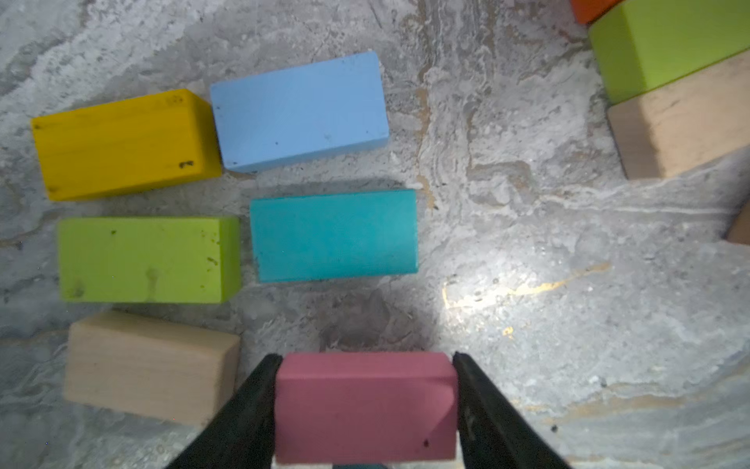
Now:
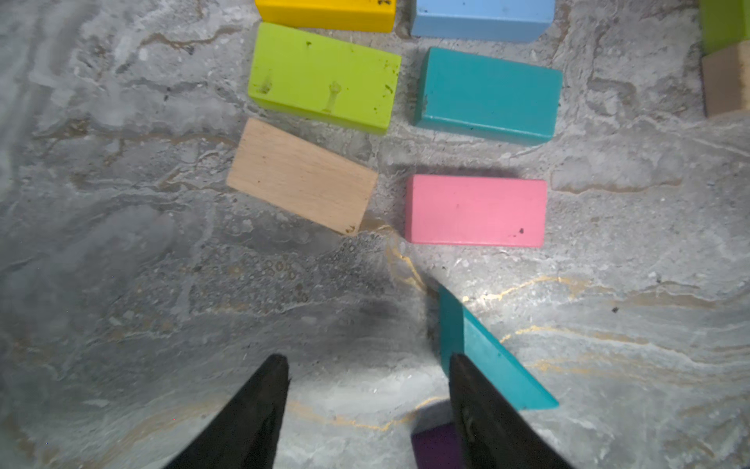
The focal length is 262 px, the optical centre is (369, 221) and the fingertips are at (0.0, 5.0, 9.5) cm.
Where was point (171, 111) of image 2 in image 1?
[15, 313]
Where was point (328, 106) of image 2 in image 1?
[150, 294]
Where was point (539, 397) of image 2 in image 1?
out of view
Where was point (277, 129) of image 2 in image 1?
[104, 330]
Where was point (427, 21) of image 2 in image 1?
[244, 168]
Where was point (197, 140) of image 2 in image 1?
[47, 337]
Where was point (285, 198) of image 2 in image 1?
[128, 402]
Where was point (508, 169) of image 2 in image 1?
[390, 295]
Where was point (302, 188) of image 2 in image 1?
[144, 388]
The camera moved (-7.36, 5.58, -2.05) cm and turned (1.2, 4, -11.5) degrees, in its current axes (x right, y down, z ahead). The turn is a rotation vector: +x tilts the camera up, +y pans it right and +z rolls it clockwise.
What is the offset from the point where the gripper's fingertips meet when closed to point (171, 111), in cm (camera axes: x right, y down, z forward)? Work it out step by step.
Match in image 1: (15, 313)
Lens distortion: small
Without the rotation = (15, 313) rotated by (-1.2, -4, 11.5) degrees = (-58, 247)
Shift in x = -58 - 171 = -229 px
Pixels from centre = -58 - 369 = -427 px
Depth = (focal length × move right - pixels from centre × move ahead) / shift = (262 × (-7.36) - (-427) × (-2.05)) / (-229) = (-1928.32 - 875.35) / (-229) = -2803.67 / (-229) = 12.2 cm
Right of the camera ≈ -9.2 cm
Down from the camera ≈ -4.8 cm
Offset = (right, down, depth) - fingertips = (-9.2, -4.8, 12.2) - (0.0, 5.0, 9.5) = (-9.2, -9.8, 2.7) cm
Between the fingers? no
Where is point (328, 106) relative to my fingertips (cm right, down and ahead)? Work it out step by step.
Match in image 1: (150, 294)
Lens distortion: small
Without the rotation = (150, 294) rotated by (-1.2, -4, 11.5) degrees = (104, 255)
Shift in x = 104 - 328 = -224 px
Pixels from centre = 104 - 369 = -265 px
Depth = (focal length × move right - pixels from centre × move ahead) / shift = (262 × (-7.36) - (-265) × (-2.05)) / (-224) = (-1928.32 - 543.25) / (-224) = -2471.57 / (-224) = 11.0 cm
Right of the camera ≈ -1.7 cm
Down from the camera ≈ -4.5 cm
Offset = (right, down, depth) - fingertips = (-1.7, -4.5, 11.0) - (0.0, 5.0, 9.5) = (-1.7, -9.5, 1.5) cm
Between the fingers? no
